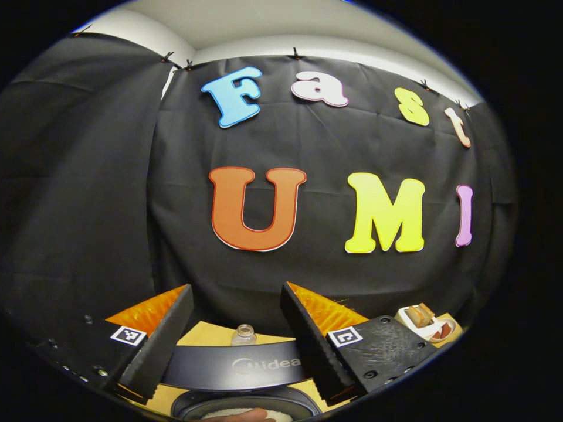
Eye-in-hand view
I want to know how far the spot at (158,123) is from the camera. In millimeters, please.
It's about 562 mm away.
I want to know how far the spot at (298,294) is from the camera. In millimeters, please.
It's about 120 mm away.
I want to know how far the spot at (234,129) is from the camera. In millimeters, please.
It's about 614 mm away.
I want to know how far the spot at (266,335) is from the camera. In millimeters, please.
It's about 520 mm away.
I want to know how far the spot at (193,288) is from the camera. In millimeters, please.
It's about 584 mm away.
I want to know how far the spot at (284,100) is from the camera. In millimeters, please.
It's about 610 mm away.
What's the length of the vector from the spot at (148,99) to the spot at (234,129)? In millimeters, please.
Somewhere around 412 mm.
